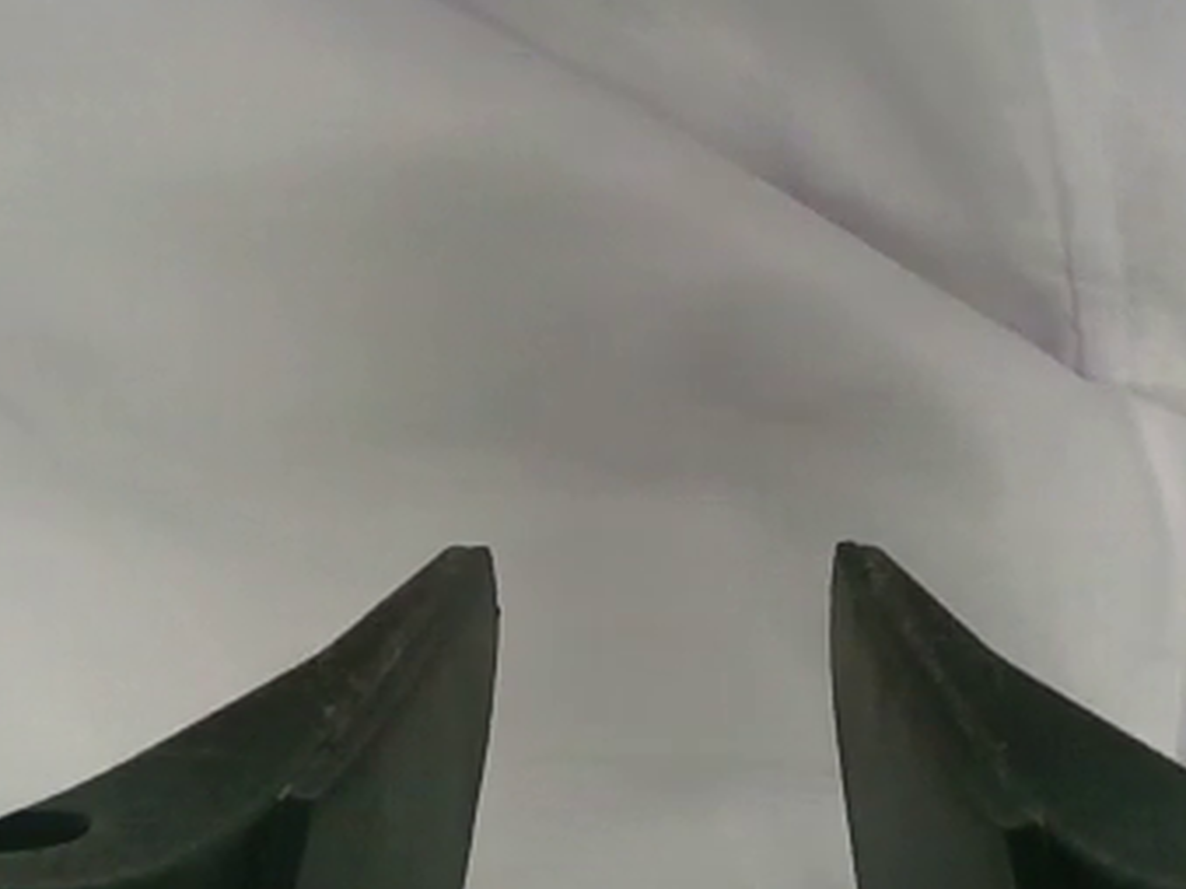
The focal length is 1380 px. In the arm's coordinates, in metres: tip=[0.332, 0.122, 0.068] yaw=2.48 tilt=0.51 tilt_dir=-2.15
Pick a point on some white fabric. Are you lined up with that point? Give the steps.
White fabric: pixel (257, 75)
Where the gripper would land: (683, 399)
Offset right in the picture ≈ -0.059 m
Offset up in the picture ≈ 0.047 m
Picture right, in the arm's axes = (cos(yaw), sin(yaw)) = (cos(2.48), sin(2.48)) = (-0.789, 0.614)
Picture up, in the arm's axes = (-sin(yaw), cos(yaw)) = (-0.614, -0.789)
Move = offset right · picture right + offset up · picture up = -0.059 · (-0.789, 0.614) + 0.047 · (-0.614, -0.789) = (0.018, -0.073) m
Target = tip + move = (0.332, 0.122) + (0.018, -0.073) = (0.350, 0.049) m
Distance to move = √(0.018² + (-0.073)²) = 0.075 m
Lined up (within 0.02 m)? 0.075 ≥ 0.02, so no
